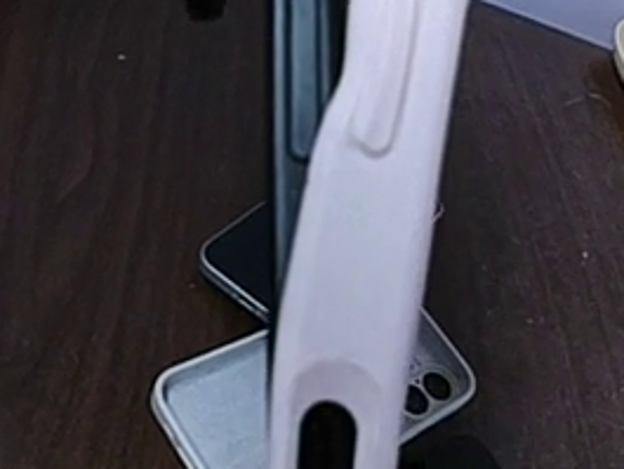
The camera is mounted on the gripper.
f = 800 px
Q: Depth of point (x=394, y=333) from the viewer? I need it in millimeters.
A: 68 millimeters.
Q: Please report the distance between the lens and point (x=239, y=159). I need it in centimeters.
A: 43.6 centimeters.
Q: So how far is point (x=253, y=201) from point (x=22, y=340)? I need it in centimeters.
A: 14.7 centimeters.
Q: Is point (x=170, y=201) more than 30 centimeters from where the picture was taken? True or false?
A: True.
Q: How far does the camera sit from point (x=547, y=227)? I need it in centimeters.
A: 50.3 centimeters.
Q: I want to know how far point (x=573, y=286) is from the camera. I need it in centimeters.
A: 47.8 centimeters.
